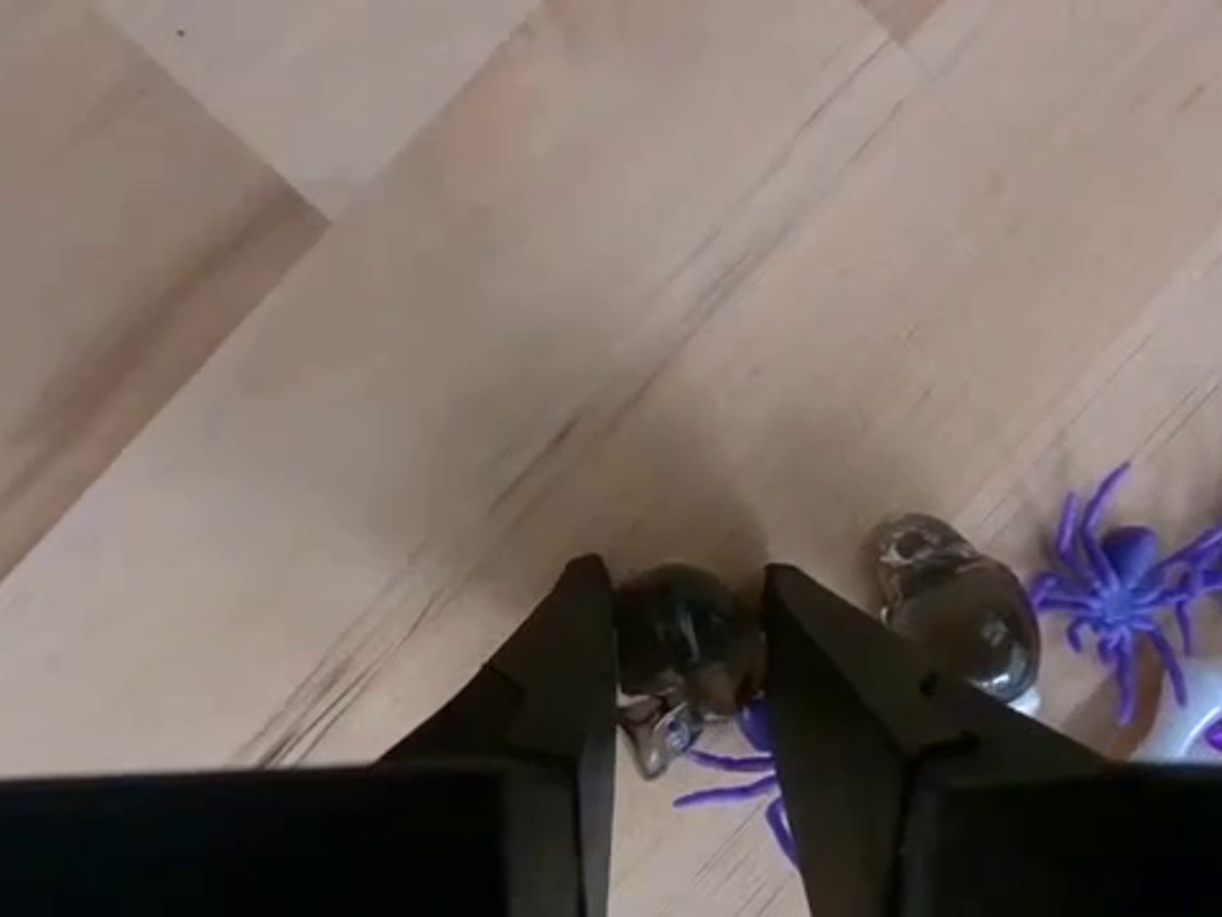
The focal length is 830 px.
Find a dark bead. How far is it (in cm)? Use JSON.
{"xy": [953, 597], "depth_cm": 10.1}
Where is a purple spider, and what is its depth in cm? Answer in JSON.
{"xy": [754, 722], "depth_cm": 10.5}
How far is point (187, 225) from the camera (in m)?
0.098
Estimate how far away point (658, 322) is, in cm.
10.4
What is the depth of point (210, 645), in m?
0.102
